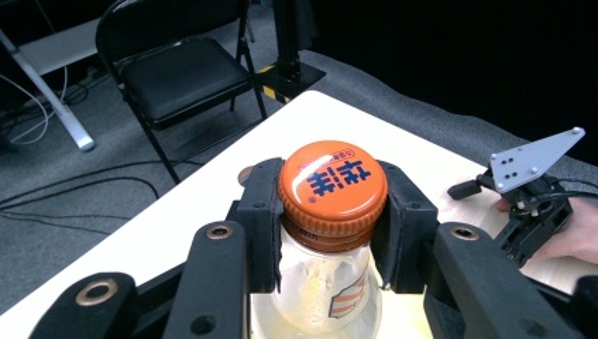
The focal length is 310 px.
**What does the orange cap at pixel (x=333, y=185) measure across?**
29 mm

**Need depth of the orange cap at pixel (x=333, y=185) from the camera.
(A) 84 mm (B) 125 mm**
A

